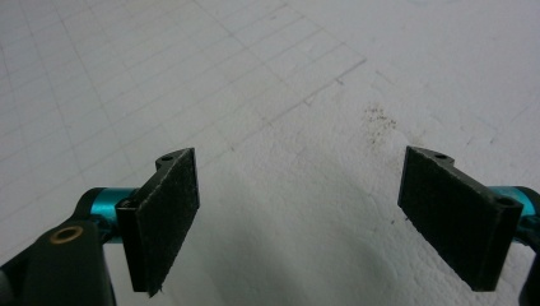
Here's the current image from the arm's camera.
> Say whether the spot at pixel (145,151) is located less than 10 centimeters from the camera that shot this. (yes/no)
no
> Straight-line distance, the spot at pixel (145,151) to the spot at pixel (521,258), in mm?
172
